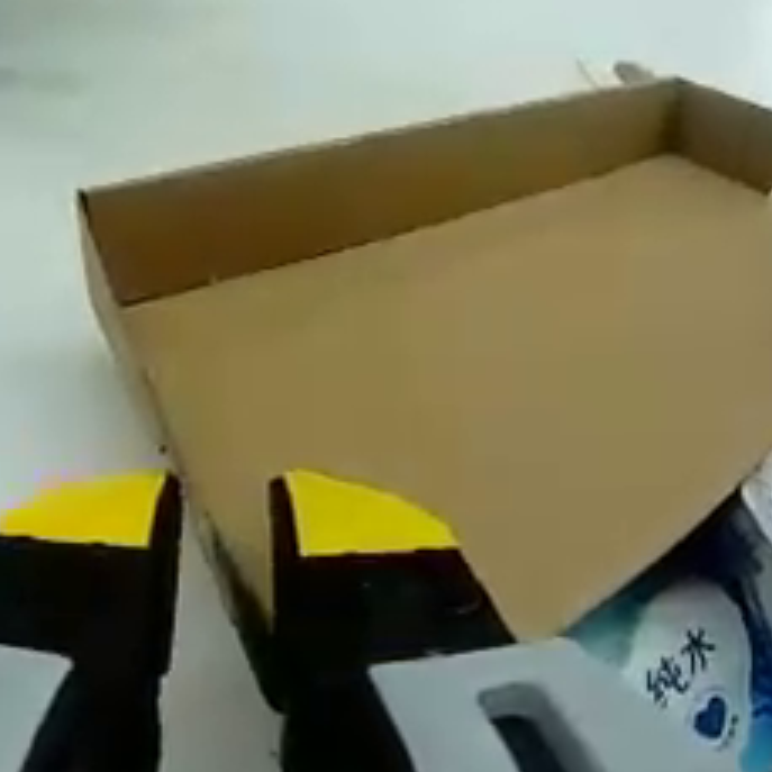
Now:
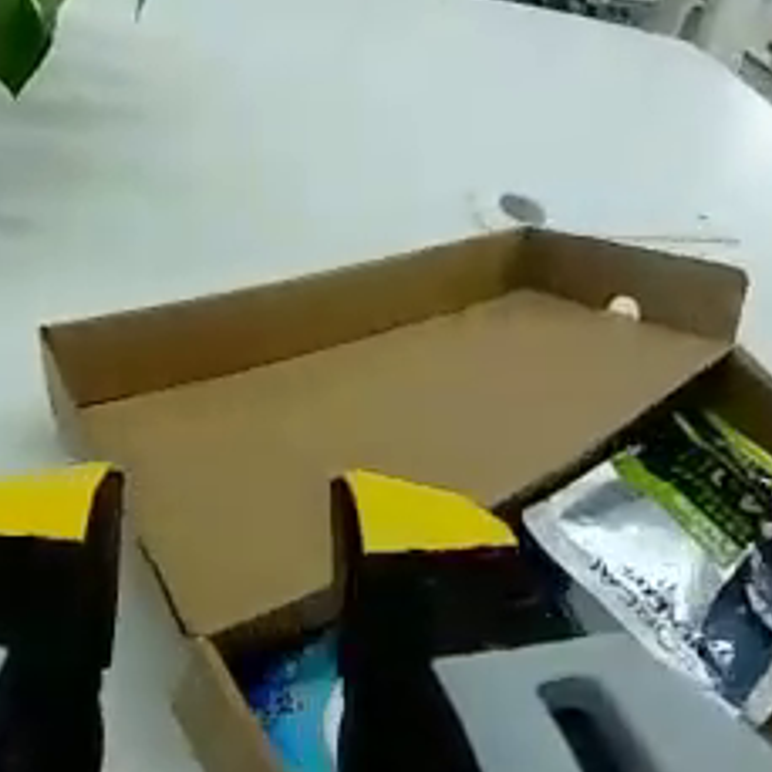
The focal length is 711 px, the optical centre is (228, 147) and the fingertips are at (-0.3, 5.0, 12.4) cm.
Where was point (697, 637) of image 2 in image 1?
out of view
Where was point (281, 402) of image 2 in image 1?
[378, 294]
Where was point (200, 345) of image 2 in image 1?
[271, 218]
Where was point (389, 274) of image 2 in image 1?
[508, 128]
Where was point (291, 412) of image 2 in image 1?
[391, 308]
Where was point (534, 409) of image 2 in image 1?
[698, 326]
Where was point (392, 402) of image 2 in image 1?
[517, 302]
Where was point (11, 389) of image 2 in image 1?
[44, 290]
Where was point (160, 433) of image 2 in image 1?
[224, 337]
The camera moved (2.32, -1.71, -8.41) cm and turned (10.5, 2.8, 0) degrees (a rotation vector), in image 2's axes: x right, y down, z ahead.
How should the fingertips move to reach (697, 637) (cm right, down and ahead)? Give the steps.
Match in image 1: out of view, so can't triangulate
Estimated depth ≈ 16.1 cm
Right of the camera ≈ 16.3 cm
Down from the camera ≈ 17.0 cm
Offset = (right, down, depth) - fingertips = (16.3, 17.0, 16.1) - (-0.3, 5.0, 12.4) = (16.6, 12.0, 3.7) cm
If I closed now, would that point be between the fingertips? no
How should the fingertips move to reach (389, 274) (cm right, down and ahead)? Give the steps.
Match in image 1: (508, 128)
Lens distortion: too large to triangulate
Estimated depth ≈ 36.2 cm
Right of the camera ≈ 8.4 cm
Down from the camera ≈ 6.7 cm
Offset = (right, down, depth) - fingertips = (8.4, 6.7, 36.2) - (-0.3, 5.0, 12.4) = (8.7, 1.7, 23.8) cm
If I closed now, would that point be between the fingertips? no
